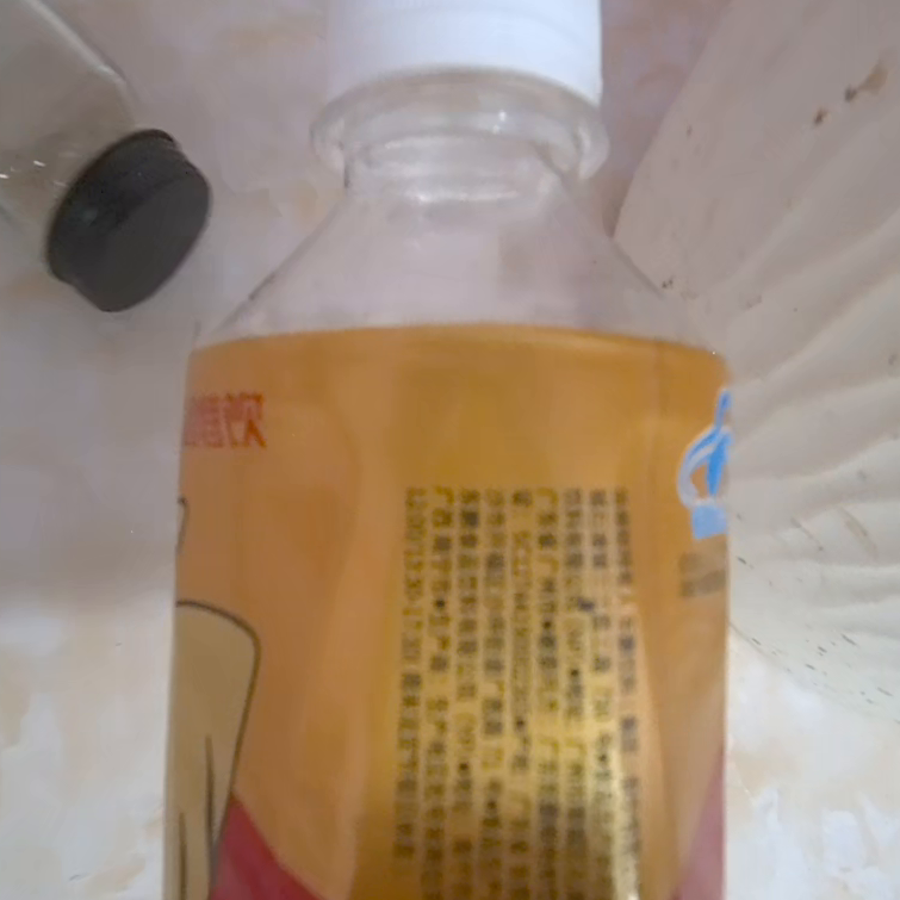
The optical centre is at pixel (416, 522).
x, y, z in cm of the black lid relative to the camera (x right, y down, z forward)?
[-6.9, -6.3, 18.5]
